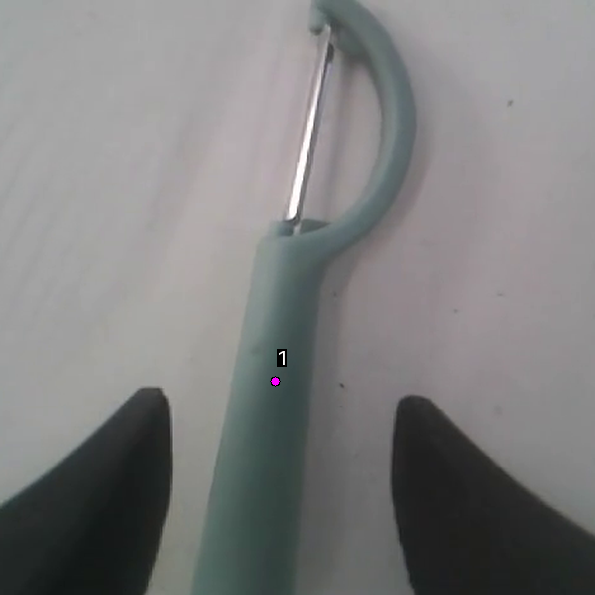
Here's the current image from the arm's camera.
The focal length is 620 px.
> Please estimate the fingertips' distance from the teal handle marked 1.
2.9 cm.
